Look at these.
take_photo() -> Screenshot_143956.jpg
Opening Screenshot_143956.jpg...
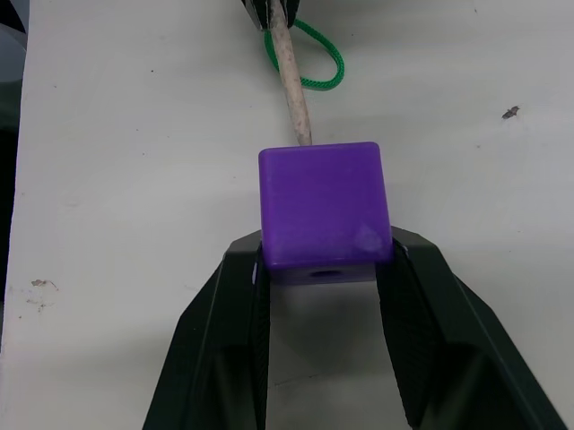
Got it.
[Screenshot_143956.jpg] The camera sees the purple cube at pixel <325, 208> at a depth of 78 mm.
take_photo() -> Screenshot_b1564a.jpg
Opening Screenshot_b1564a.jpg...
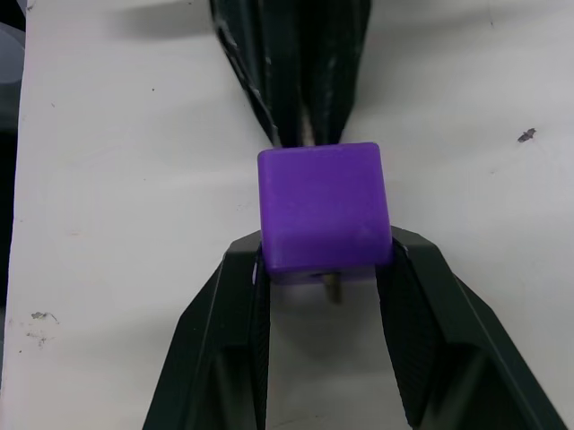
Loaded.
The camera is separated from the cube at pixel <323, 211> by 77 mm.
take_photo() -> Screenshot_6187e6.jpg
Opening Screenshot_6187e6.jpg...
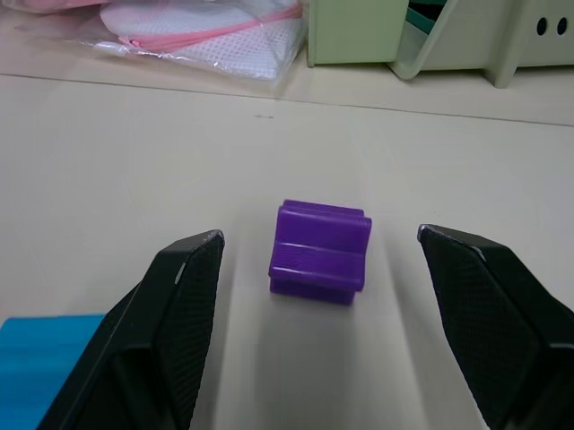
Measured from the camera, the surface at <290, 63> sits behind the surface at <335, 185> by 81 mm.
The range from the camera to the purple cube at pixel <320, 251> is 118 mm.
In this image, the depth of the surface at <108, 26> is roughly 259 mm.
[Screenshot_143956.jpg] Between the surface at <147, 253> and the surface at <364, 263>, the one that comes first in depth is the surface at <364, 263>.
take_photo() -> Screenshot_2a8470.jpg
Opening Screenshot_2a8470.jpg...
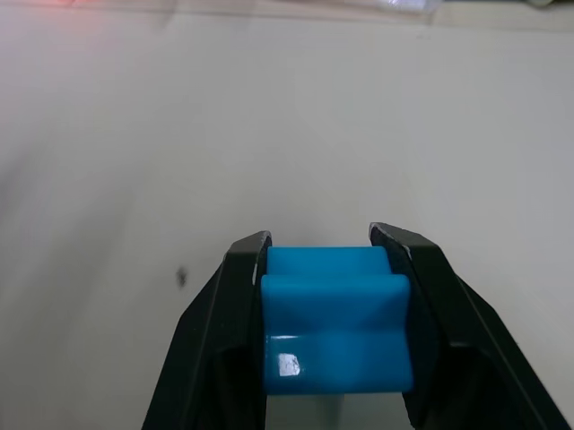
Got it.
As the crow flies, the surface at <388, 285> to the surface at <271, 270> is 25 mm.
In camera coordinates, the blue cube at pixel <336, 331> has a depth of 69 mm.
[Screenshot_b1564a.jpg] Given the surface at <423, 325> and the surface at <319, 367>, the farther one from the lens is the surface at <319, 367>.
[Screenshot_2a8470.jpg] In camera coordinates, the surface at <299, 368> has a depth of 65 mm.
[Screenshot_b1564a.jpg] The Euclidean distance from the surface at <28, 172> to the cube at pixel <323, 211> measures 98 mm.
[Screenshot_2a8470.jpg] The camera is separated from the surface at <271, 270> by 76 mm.
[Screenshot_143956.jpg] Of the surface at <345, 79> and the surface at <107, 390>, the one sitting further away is the surface at <345, 79>.
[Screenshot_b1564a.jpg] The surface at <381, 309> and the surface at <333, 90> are 55 mm apart.
